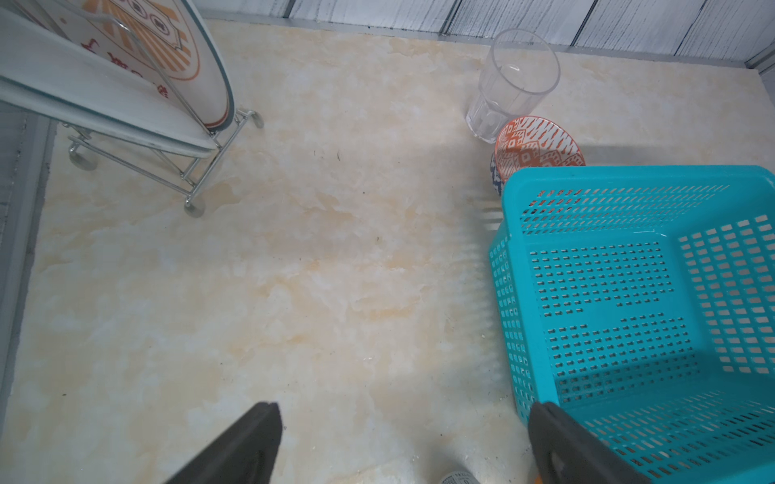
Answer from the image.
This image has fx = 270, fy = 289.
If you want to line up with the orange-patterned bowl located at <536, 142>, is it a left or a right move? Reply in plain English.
The side of the gripper that the orange-patterned bowl located at <536, 142> is on is the right.
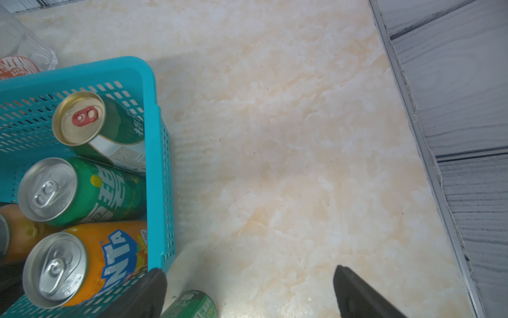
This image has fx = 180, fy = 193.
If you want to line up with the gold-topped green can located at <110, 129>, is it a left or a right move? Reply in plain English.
The side of the gripper that the gold-topped green can located at <110, 129> is on is the left.
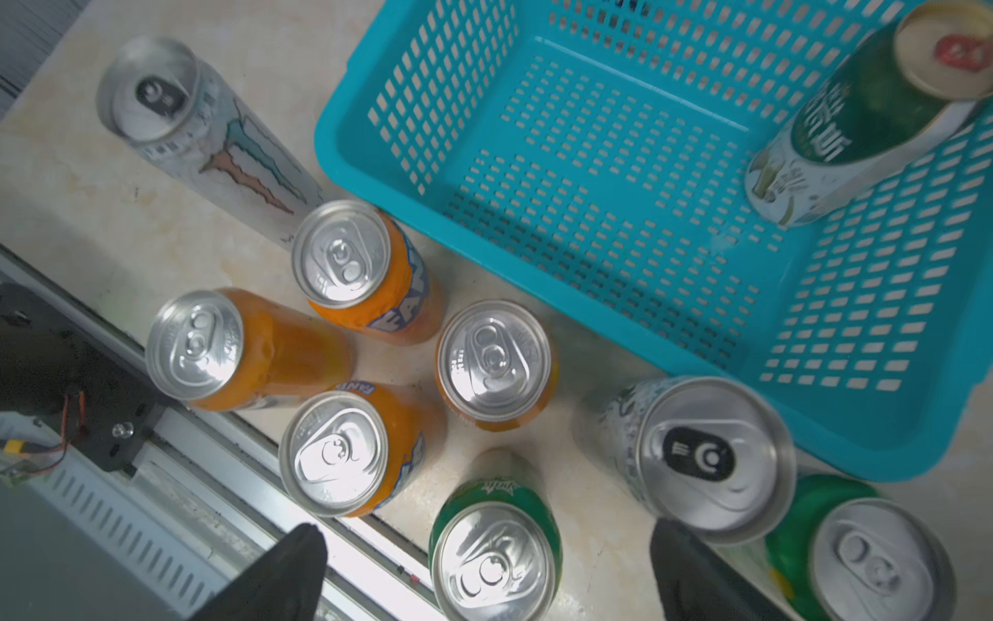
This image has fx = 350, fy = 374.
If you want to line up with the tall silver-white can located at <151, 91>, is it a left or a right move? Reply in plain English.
The side of the gripper that the tall silver-white can located at <151, 91> is on is the left.
